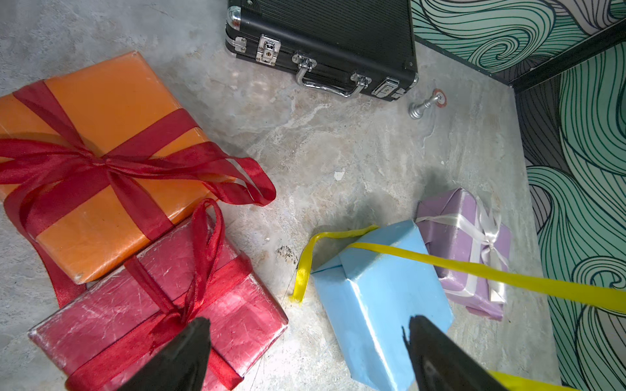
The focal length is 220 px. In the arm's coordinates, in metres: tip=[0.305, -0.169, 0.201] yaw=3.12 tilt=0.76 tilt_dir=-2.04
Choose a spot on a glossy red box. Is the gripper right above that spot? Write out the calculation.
Glossy red box: at (237, 305)
Spot straight below the gripper: (259, 283)
Error right in the image ≈ -0.019 m
Error up in the image ≈ -0.015 m
Image right, in the arm's axes = (cos(yaw), sin(yaw)) = (cos(3.12), sin(3.12)) = (-1.000, 0.022)
Image up, in the arm's axes = (-sin(yaw), cos(yaw)) = (-0.022, -1.000)
Move = error right * image right + error up * image up = -0.019 * (-1.000, 0.022) + (-0.015) * (-0.022, -1.000) = (0.019, 0.015) m
New position = tip + move = (0.305, -0.169) + (0.019, 0.015) = (0.324, -0.154) m
Distance to move = sqrt(0.019^2 + 0.015^2) = 0.024 m
Lined up (within 0.02 m)? 0.024 >= 0.02, so no
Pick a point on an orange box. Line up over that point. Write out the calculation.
Orange box: at (112, 88)
Spot straight below the gripper: (259, 283)
Error right in the image ≈ -0.128 m
Error up in the image ≈ 0.154 m
Image right, in the arm's axes = (cos(yaw), sin(yaw)) = (cos(3.12), sin(3.12)) = (-1.000, 0.022)
Image up, in the arm's axes = (-sin(yaw), cos(yaw)) = (-0.022, -1.000)
Move = error right * image right + error up * image up = -0.128 * (-1.000, 0.022) + 0.154 * (-0.022, -1.000) = (0.125, -0.157) m
New position = tip + move = (0.305, -0.169) + (0.125, -0.157) = (0.430, -0.326) m
Distance to move = sqrt(0.125^2 + (-0.157)^2) = 0.201 m
Lined up already (within 0.02 m)? 0.201 >= 0.02, so no
